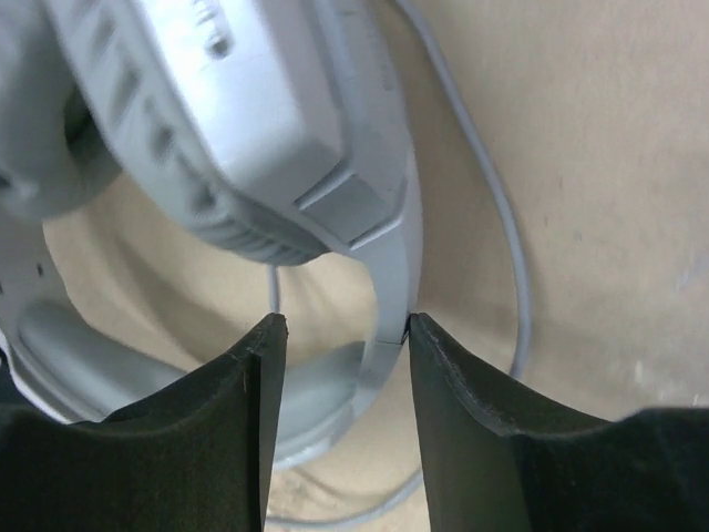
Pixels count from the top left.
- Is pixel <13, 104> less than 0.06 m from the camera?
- no
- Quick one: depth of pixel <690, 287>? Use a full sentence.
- The estimated depth of pixel <690, 287> from the camera is 0.149 m.
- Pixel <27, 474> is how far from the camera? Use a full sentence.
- The z-distance from the camera to pixel <27, 474> is 0.035 m.
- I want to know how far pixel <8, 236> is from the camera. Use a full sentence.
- The camera sees pixel <8, 236> at a depth of 0.186 m.
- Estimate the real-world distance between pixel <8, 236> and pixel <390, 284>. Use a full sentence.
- Between pixel <8, 236> and pixel <390, 284>, the distance is 0.157 m.
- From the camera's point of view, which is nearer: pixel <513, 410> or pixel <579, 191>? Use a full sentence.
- When pixel <513, 410> and pixel <579, 191> are compared by distance to the camera, the closer is pixel <513, 410>.
